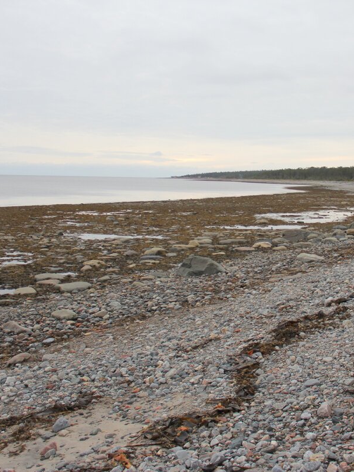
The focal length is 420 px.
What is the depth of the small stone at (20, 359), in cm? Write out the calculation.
Edges: (7, 362), (30, 354)
Physical size ≈ 38.1 cm
Apparent size = √((30 − 7)² + (362 − 354)²) = 24 px
Depth = focal length × physical size / apparent size = 420 × 38.1 / 24 = 666.8 cm
